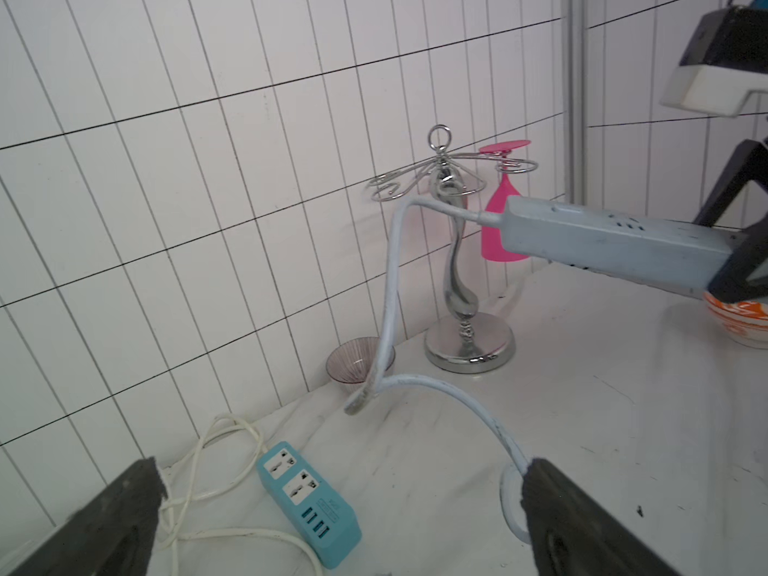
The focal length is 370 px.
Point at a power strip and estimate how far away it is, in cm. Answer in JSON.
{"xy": [311, 504], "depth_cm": 40.0}
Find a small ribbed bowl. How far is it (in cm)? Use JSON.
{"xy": [352, 358], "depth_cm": 61.7}
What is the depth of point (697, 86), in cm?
18.9
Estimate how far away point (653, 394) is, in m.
0.458
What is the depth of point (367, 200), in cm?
61.2
